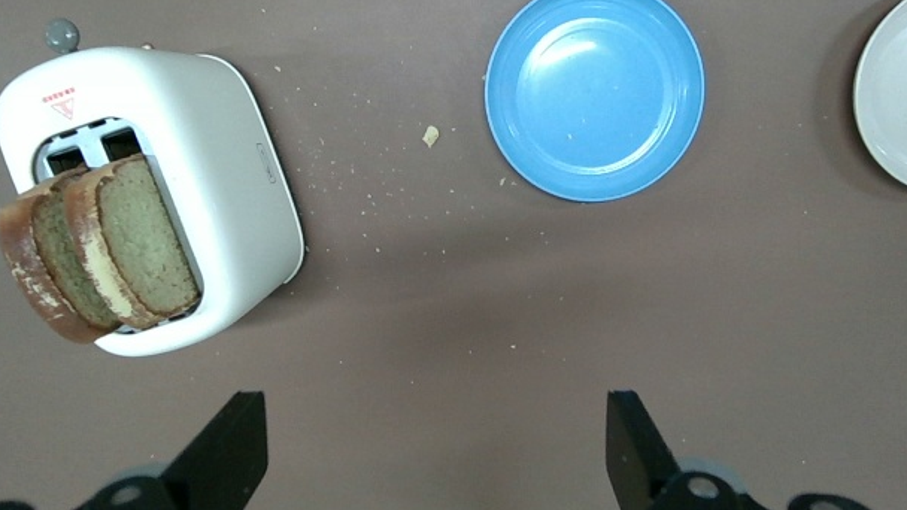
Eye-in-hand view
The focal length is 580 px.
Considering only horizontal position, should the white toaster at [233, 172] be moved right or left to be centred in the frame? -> right
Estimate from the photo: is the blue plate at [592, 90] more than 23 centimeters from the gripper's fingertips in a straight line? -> Yes
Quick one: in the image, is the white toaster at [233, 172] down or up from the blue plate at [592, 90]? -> down
